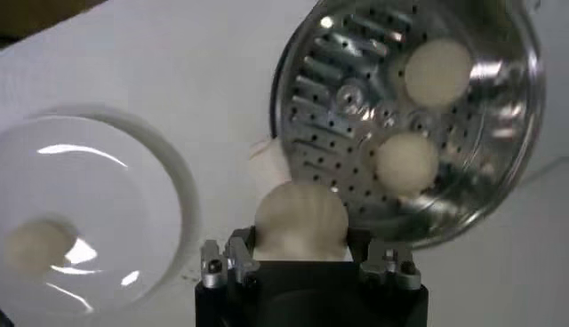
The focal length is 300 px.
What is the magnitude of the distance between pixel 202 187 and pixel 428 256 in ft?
1.512

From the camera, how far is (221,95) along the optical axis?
1.555ft

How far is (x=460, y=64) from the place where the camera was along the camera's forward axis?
33.0cm

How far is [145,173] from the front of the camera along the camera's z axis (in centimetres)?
46.0

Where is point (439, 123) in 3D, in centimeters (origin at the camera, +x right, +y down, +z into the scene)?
(19.9, -5.6, 38.5)

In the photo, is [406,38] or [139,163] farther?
[139,163]

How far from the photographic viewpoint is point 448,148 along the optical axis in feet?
1.286

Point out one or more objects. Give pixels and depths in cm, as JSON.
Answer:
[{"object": "tray", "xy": [356, 98], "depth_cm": 36.3}]

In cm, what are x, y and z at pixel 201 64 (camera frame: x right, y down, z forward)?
(-13.6, -16.1, 46.1)

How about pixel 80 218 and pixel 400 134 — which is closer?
pixel 400 134

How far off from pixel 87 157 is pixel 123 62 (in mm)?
155

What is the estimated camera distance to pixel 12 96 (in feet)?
1.388

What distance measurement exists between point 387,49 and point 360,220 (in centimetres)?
21.9

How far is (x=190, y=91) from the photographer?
465 millimetres

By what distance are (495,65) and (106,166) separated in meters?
0.561

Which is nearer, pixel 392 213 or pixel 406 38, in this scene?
pixel 406 38

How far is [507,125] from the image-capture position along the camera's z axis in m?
0.354

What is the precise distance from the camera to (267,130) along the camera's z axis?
1.629 feet
